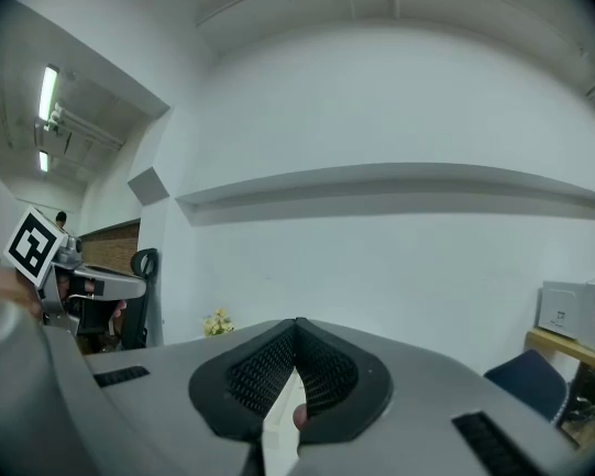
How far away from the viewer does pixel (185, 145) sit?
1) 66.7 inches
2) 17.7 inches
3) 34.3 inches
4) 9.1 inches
3) 34.3 inches
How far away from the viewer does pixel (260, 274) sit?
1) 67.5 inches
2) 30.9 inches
2) 30.9 inches
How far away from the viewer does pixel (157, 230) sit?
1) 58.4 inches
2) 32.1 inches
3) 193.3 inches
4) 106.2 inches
2) 32.1 inches
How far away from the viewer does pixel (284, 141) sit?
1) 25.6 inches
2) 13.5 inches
1) 25.6 inches
